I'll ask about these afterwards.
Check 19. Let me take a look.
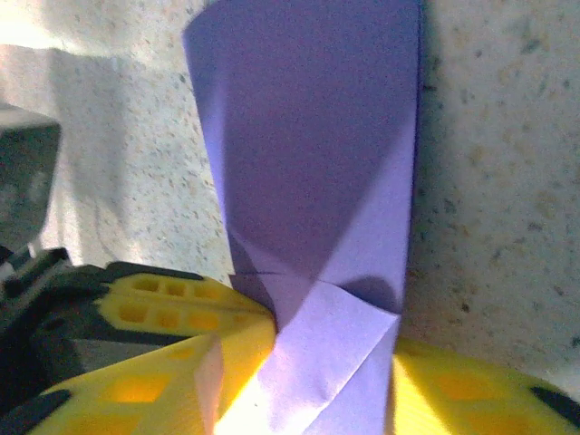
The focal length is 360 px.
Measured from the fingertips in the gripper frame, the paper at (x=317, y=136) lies 0.7 cm right, 4.7 cm up and 4.2 cm forward.
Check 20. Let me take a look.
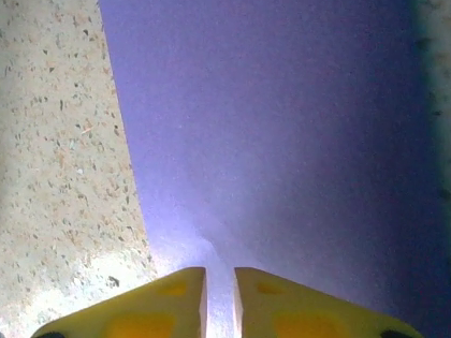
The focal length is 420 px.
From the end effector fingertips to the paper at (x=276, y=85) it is 4.7 cm.
